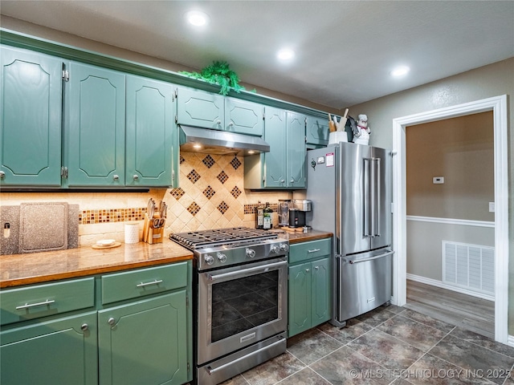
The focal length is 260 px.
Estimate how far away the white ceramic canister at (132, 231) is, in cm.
213.5
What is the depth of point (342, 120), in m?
2.979
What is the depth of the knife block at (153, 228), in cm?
216.7
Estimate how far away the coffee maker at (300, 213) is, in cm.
299.6
